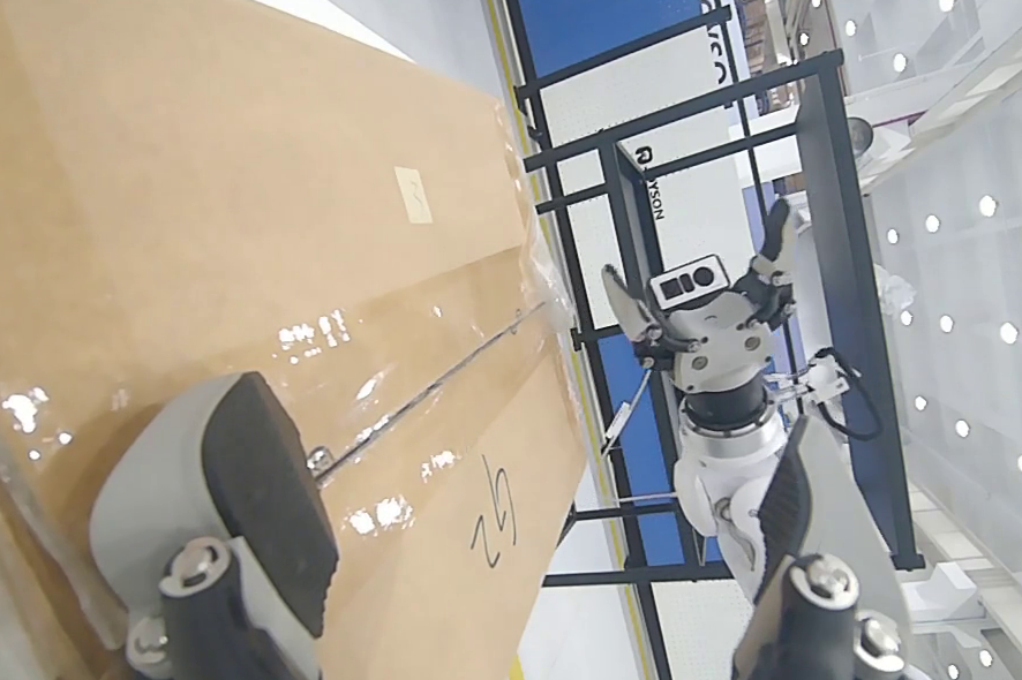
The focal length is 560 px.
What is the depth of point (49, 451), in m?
0.096
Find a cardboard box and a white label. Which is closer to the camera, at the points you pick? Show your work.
Cardboard box: at (99, 181), depth ≈ 11.7 cm
White label: at (412, 186), depth ≈ 24.8 cm
Compare the depths: 11.7 < 24.8
Answer: cardboard box
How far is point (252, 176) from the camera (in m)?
0.162
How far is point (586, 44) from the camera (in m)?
2.861
